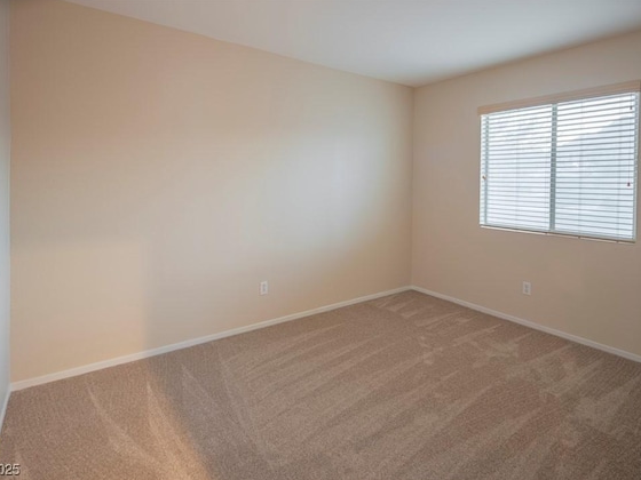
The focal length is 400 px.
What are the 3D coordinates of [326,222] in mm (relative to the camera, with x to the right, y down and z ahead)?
(64, -182, 4078)

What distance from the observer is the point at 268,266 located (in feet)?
12.1

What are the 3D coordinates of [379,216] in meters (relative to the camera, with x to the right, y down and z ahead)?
(0.67, -0.27, 4.56)

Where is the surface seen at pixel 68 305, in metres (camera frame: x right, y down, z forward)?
(-1.72, 0.45, 2.72)

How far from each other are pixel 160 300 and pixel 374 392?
1.76m

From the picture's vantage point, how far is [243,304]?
3584mm

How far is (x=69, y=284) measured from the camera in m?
2.72

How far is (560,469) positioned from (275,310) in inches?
98.9

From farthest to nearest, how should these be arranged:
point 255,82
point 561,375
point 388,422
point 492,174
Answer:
point 492,174, point 255,82, point 561,375, point 388,422

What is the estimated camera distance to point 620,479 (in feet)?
6.00

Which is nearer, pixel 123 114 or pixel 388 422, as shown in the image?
pixel 388 422

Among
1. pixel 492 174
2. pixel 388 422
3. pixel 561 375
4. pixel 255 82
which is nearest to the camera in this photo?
pixel 388 422

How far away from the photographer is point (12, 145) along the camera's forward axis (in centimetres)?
246

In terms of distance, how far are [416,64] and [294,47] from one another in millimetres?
1201

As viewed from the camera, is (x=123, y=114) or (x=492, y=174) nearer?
(x=123, y=114)

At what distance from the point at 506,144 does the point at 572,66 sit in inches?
32.7

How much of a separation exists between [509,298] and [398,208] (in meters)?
1.57

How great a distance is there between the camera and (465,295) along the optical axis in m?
4.35

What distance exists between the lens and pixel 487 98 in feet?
13.0

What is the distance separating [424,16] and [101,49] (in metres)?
2.20

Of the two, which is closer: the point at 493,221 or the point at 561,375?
the point at 561,375

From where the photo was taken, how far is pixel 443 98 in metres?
4.39

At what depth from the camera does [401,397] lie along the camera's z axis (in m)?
2.52
